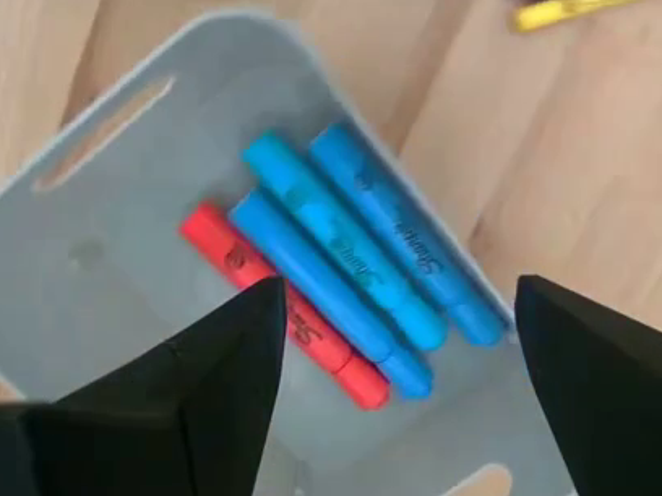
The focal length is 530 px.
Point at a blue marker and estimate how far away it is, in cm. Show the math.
Position in the image: (262, 221)
Opposite edges: (241, 200), (428, 392)
Span in the image = sqrt((428 - 241)^2 + (392 - 200)^2) = 268 px
Real span: about 12.0 cm
Distance = focal length * real span / span in the image = 530 * 12.0 / 268 = 23.7 cm
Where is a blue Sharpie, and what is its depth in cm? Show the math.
Position in the image: (348, 161)
Opposite edges: (322, 132), (499, 338)
Span in the image = sqrt((499 - 322)^2 + (338 - 132)^2) = 272 px
Real span: about 11.5 cm
Distance = focal length * real span / span in the image = 530 * 11.5 / 272 = 22.4 cm
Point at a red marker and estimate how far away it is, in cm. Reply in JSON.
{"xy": [208, 230], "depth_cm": 21.9}
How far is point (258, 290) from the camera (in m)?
0.10
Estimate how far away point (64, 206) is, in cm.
22.9
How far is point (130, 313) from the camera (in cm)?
23.7
